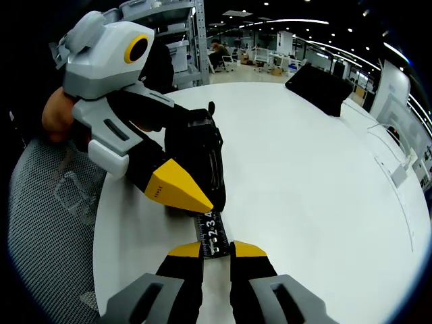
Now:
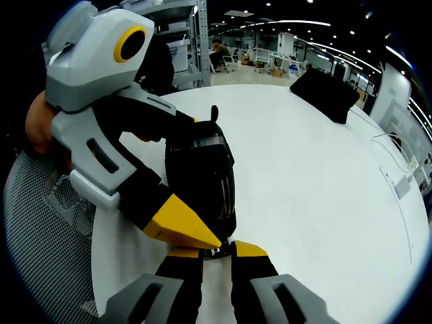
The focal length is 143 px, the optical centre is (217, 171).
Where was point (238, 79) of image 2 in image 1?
[238, 78]
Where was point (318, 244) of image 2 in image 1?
[311, 225]
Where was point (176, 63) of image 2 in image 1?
[176, 64]
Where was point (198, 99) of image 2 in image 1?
[196, 96]
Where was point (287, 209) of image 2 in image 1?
[279, 191]
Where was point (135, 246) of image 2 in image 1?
[134, 228]
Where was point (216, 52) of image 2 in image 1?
[215, 53]
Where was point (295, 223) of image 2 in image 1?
[286, 204]
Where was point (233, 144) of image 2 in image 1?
[228, 134]
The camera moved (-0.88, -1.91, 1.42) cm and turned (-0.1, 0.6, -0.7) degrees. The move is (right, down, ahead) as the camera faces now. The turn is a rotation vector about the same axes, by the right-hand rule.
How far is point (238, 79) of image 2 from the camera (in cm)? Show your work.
Same point in image 1: (238, 78)
Lens distortion: too large to triangulate
Depth by eye: about 256.4 cm
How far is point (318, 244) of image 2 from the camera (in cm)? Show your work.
Same point in image 1: (311, 225)
Lens distortion: too large to triangulate
Depth by eye: about 11.4 cm
